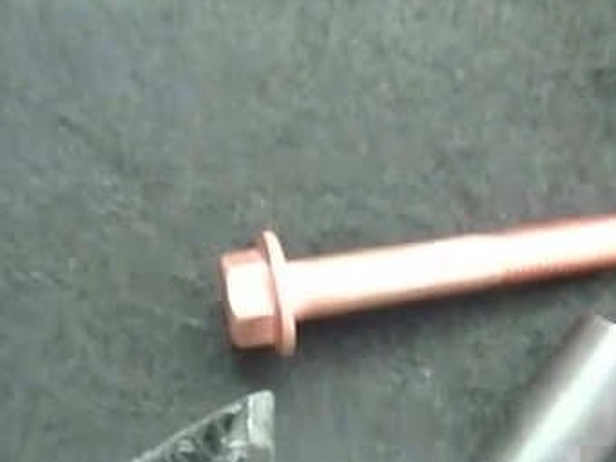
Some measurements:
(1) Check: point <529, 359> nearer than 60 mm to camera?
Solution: Nope
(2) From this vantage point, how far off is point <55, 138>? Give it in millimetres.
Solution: Around 165 mm
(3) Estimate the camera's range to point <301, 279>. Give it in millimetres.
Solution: Around 147 mm
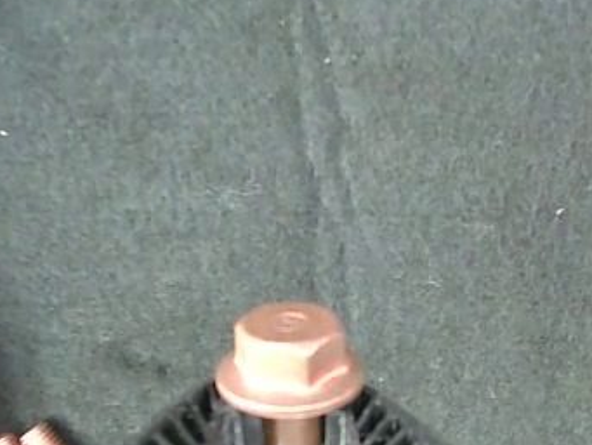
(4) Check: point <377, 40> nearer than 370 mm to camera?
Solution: Yep
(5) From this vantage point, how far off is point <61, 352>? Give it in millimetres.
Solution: Around 243 mm
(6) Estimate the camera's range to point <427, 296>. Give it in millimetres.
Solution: Around 199 mm
